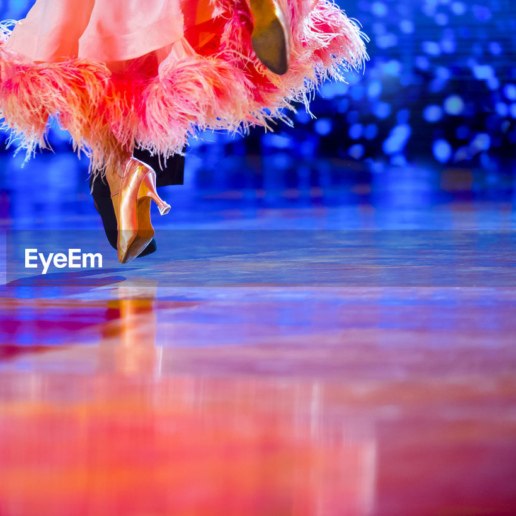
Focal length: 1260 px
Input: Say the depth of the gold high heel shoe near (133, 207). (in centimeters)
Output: That's 262.9 centimeters.
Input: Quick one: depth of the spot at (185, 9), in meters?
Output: Looks like 2.569 meters.
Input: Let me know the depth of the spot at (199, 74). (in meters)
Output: Depth: 2.471 meters.
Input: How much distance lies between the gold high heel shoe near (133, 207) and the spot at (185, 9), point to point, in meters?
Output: It comes to 0.422 meters.
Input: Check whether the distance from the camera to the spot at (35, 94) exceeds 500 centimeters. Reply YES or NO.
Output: NO
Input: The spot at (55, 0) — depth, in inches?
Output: It's about 103.7 inches away.
